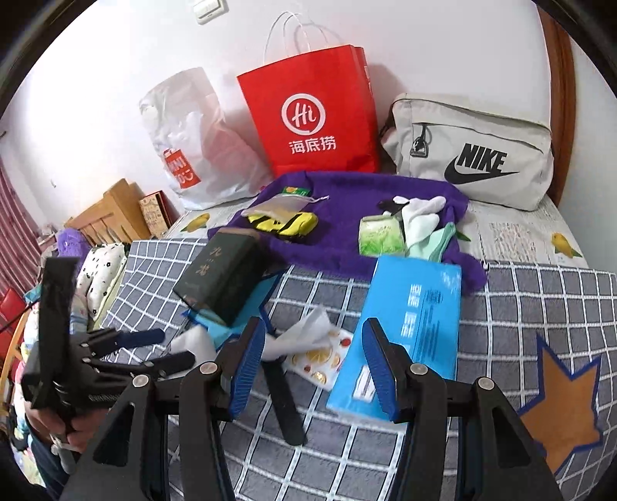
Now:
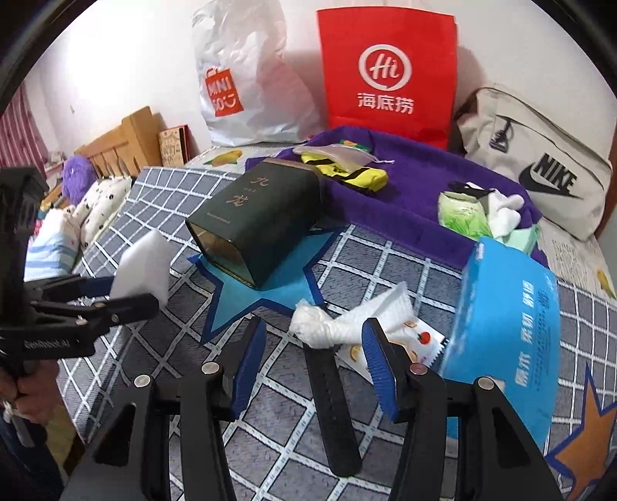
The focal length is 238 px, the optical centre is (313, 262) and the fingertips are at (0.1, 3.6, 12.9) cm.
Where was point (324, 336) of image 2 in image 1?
[271, 352]
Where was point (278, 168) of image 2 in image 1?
[228, 237]
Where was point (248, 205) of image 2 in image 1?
[209, 273]
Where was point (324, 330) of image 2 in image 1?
[270, 348]
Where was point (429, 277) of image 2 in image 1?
[352, 294]
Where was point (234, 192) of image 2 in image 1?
[200, 263]
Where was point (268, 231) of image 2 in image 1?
[226, 290]
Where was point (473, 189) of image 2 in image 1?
[395, 204]
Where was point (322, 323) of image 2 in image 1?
[269, 343]
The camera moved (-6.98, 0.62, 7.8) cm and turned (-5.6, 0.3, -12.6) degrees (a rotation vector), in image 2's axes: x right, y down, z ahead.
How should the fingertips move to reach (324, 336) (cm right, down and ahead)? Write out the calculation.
Same point in image 1: (271, 352)
Lens distortion: too large to triangulate
Depth ≈ 15.7 cm
Right of the camera ≈ 0.7 cm
Down from the camera ≈ 5.1 cm
Offset = (right, down, depth) - fingertips = (0.7, 5.1, 15.7) - (0.1, 3.6, 12.9) = (0.6, 1.5, 2.8) cm
Between the fingers? no
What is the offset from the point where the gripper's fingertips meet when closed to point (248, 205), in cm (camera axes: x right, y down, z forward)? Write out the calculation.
Same point in image 1: (209, 273)
Lens distortion: too large to triangulate
Depth ≈ 19.0 cm
Right of the camera ≈ -5.4 cm
Down from the camera ≈ -4.8 cm
Offset = (right, down, depth) - fingertips = (-5.4, -4.8, 19.0) - (0.1, 3.6, 12.9) = (-5.5, -8.4, 6.1) cm
Between the fingers? no
